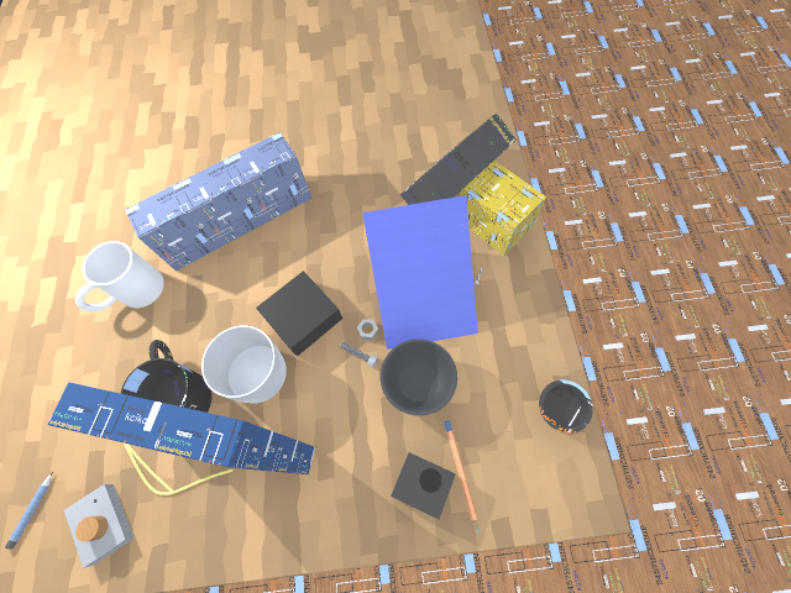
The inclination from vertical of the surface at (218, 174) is 90 deg.
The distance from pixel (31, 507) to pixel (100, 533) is 11 centimetres.
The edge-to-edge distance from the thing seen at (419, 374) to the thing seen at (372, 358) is 2 centimetres.
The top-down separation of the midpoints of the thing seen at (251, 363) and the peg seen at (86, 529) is 25 centimetres.
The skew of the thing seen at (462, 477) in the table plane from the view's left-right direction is 76 deg.
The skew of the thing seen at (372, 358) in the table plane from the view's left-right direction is 29 deg.
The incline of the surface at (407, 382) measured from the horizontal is 2 deg.
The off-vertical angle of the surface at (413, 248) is 44 deg.
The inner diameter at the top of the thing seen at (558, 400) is 6 centimetres.
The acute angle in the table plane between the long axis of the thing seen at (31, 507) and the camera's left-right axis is 72 deg.
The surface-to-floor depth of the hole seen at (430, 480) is 2 centimetres.
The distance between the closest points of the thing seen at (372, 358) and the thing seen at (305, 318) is 3 centimetres.
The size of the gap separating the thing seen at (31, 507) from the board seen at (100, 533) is 4 centimetres.
